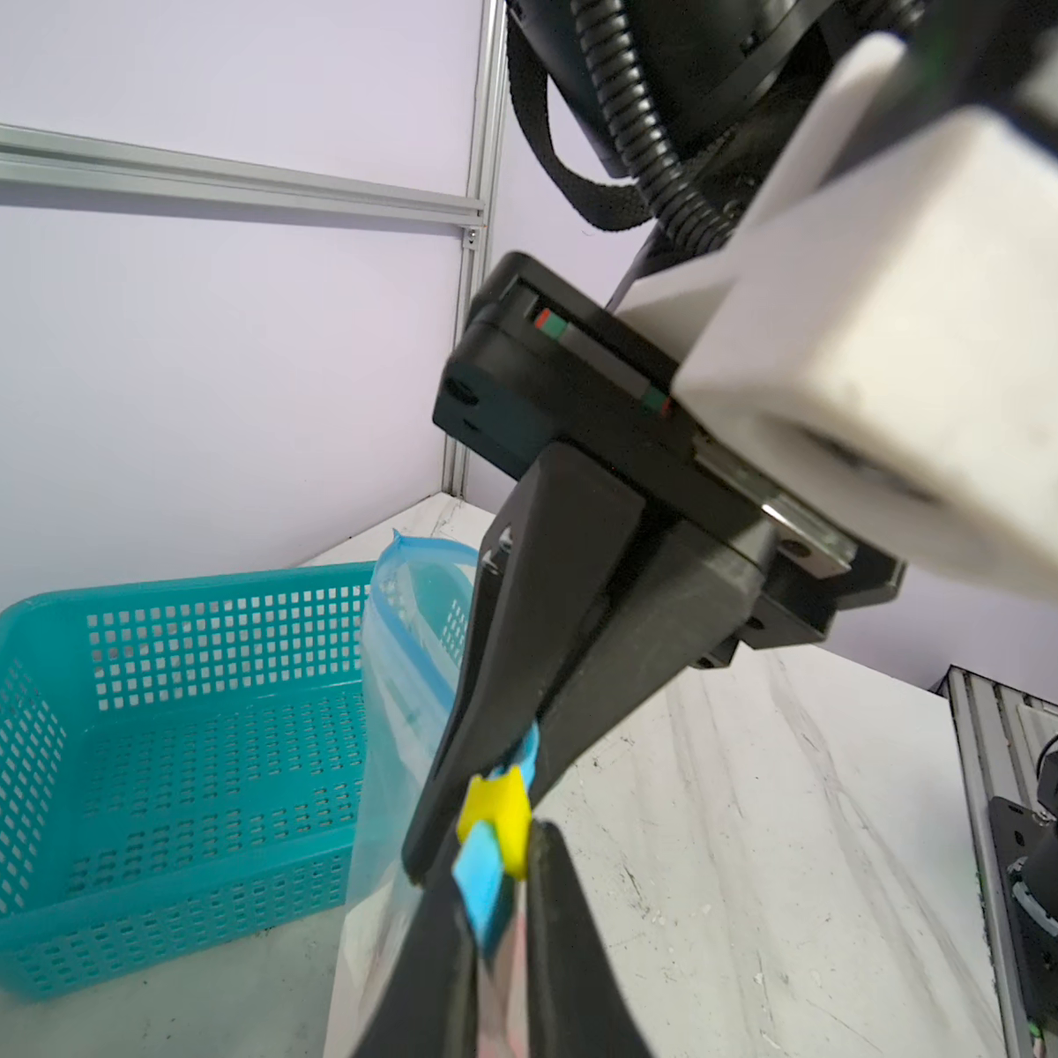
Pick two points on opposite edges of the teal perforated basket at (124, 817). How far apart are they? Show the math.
Physical size ≈ 24.6 cm
Edge pixels: (96, 589), (133, 970)
Size in the image = √((133 − 96)² + (970 − 589)²) = 383 px
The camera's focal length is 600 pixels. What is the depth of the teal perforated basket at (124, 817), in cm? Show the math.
Distance = focal length × physical size ÷ size in the image = 600 × 24.6 ÷ 383 = 38.5 cm
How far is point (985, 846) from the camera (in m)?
0.50
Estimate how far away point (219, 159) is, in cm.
49.3
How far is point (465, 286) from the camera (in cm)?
85.8
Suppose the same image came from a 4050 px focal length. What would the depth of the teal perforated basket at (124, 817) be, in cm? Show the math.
Distance = focal length × physical size ÷ size in the image = 4050 × 24.6 ÷ 383 = 260.1 cm
